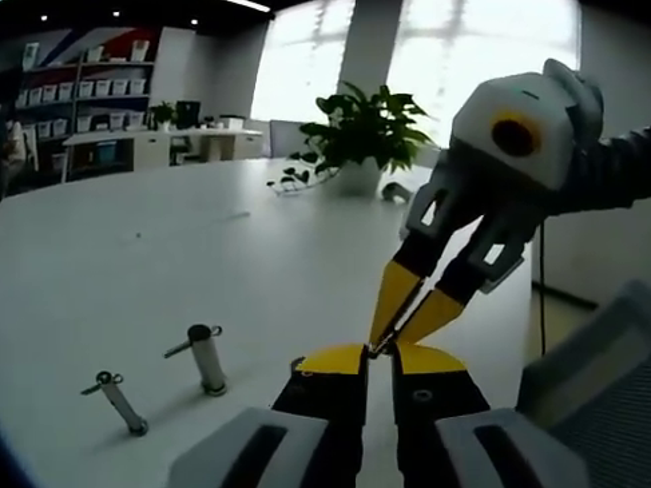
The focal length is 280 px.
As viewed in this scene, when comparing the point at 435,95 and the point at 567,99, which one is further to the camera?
the point at 435,95

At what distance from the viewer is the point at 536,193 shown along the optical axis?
0.407ft

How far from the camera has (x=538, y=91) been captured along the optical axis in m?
0.093

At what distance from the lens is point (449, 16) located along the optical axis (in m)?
1.909

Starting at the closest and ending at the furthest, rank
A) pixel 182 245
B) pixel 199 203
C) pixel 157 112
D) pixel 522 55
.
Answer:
pixel 182 245, pixel 199 203, pixel 522 55, pixel 157 112

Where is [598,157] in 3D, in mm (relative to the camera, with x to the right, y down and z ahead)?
(226, -70, 146)

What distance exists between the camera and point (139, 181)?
0.757 meters

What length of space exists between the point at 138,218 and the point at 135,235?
0.311ft

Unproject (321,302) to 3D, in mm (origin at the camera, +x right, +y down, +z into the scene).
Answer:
(-6, 74, 355)

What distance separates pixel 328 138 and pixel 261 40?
451.8cm

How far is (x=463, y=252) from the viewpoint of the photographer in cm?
14.8

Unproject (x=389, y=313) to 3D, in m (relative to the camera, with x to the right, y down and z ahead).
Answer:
(0.034, 0.038, 0.148)

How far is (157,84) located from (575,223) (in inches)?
245.09

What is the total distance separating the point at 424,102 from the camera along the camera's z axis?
2.350 metres

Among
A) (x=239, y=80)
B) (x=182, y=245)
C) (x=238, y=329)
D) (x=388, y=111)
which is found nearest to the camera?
(x=238, y=329)

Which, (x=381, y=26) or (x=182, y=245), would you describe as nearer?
(x=182, y=245)

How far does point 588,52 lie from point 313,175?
97.69 inches

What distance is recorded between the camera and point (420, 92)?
2349 millimetres

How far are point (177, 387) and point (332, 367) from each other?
0.627 ft

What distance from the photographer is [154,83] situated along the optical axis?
3.826m

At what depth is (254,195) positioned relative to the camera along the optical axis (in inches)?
29.52

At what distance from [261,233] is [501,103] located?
1.555ft

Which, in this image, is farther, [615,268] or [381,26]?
[381,26]
